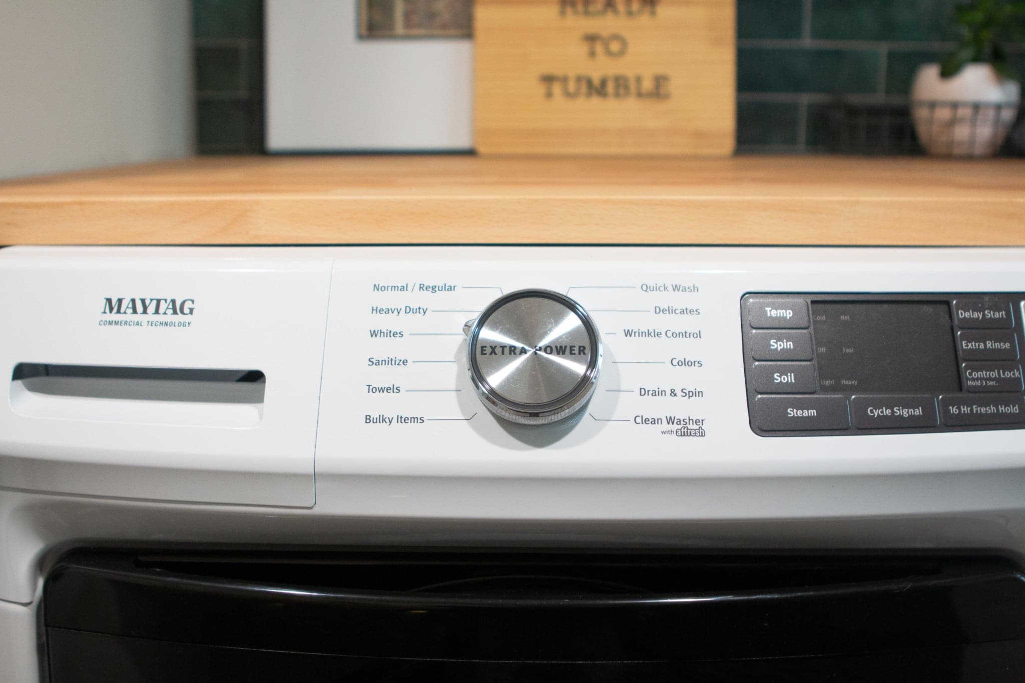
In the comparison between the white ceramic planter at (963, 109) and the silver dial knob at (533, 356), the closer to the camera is the silver dial knob.
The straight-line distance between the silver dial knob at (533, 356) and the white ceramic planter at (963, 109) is 758 mm.
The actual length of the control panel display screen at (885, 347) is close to 78 mm.
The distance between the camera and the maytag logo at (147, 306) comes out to 550 mm.
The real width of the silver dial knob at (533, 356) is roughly 70 mm.
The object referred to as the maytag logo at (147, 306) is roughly 51 mm long.
